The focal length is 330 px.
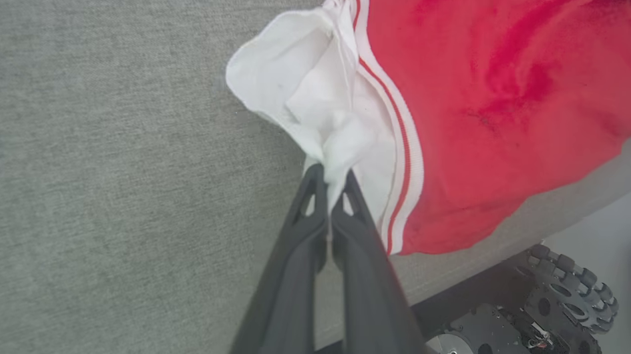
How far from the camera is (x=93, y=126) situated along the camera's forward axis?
0.149m

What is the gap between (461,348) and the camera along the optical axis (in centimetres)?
45.1

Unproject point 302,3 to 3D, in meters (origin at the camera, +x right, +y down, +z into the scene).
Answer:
(-0.007, -0.097, 0.175)

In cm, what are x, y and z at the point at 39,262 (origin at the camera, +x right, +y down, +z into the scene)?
(-11.5, 3.6, 14.5)

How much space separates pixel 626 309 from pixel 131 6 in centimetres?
117.9

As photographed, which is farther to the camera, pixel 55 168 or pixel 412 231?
pixel 412 231

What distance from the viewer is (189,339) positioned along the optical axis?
168 mm

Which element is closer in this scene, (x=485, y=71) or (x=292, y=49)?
(x=292, y=49)

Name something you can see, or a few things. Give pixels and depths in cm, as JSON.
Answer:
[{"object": "knobbly wheel", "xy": [574, 293], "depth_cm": 47.5}, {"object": "white sleeve", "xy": [310, 93], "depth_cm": 14.1}]

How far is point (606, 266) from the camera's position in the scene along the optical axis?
31.31 inches

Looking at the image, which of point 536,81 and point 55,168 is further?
point 536,81

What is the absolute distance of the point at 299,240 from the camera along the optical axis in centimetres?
7.6

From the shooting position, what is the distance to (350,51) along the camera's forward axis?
0.486 ft

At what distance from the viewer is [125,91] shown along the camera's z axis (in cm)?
15.2

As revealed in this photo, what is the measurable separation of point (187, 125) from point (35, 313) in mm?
101

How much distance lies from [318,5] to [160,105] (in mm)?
99

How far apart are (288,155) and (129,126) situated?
7.4 cm

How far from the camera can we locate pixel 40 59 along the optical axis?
0.143 m
